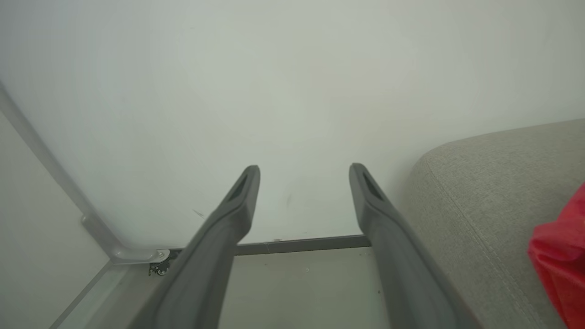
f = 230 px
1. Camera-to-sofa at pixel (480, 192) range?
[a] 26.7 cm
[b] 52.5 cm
a
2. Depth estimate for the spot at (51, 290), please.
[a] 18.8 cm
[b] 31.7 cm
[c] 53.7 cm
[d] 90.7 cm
c
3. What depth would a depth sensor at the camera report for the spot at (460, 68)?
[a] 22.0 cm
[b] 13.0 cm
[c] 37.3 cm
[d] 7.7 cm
c
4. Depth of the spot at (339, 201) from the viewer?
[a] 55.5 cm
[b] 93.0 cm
a
